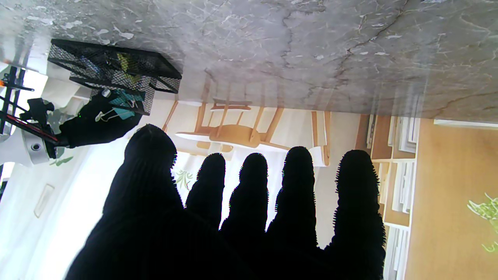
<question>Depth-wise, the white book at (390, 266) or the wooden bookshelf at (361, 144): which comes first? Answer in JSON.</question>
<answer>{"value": "white book"}</answer>
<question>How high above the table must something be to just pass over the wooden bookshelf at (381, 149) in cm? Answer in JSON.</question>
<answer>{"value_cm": 9.2}</answer>
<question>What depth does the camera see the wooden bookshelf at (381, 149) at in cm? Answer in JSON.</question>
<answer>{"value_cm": 44.2}</answer>
